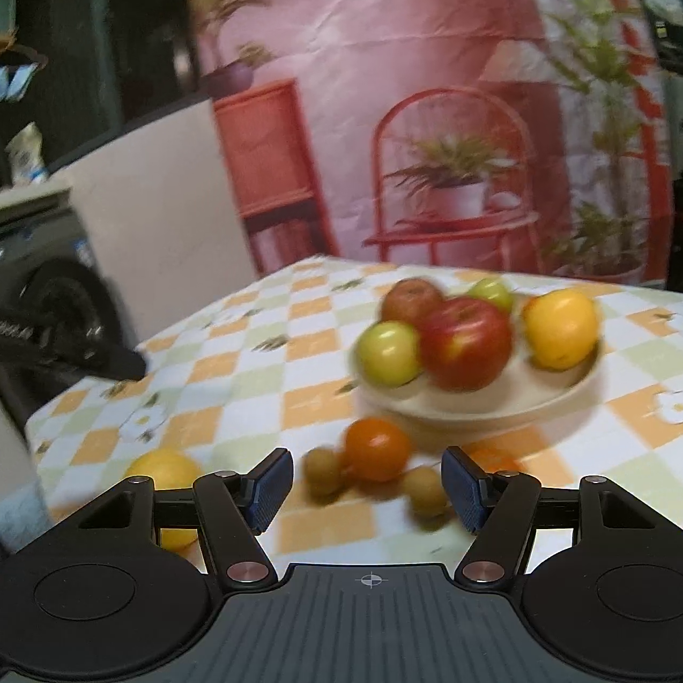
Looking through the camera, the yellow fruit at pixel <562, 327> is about 25 cm away.
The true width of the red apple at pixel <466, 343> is 6 cm.
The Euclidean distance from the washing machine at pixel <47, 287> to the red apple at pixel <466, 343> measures 122 cm.
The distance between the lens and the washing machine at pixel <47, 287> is 90 cm.
